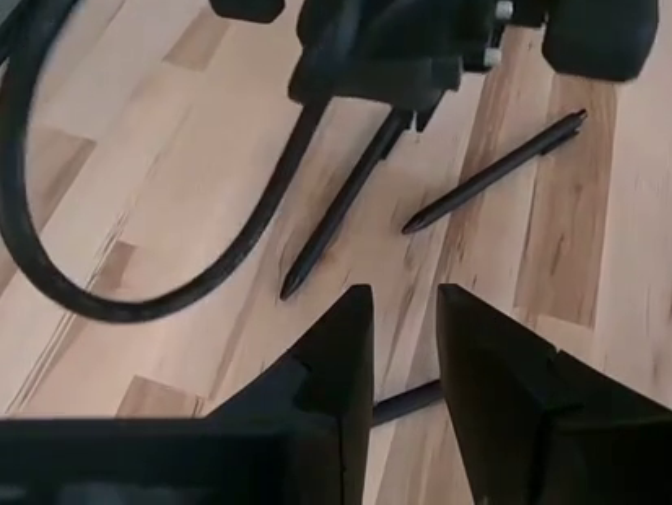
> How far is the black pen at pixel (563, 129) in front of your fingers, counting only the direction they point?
8.9 in
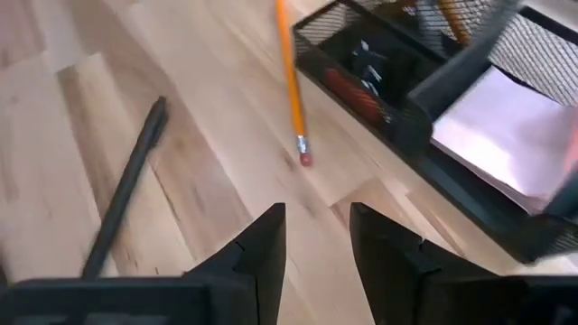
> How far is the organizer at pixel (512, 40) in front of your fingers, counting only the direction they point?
4.4 in
